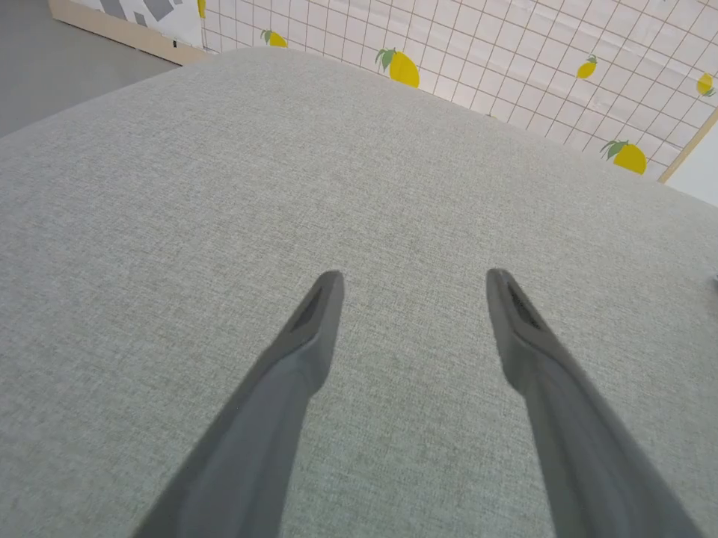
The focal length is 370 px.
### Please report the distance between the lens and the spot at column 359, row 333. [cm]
17.7 centimeters.

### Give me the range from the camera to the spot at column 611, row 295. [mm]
212 millimeters.

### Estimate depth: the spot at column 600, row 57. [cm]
69.4 centimeters.

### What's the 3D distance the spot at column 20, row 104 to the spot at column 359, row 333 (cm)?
117.2 centimeters.

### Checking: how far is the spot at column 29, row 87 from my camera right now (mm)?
958 millimeters.

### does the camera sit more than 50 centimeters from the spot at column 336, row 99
No.

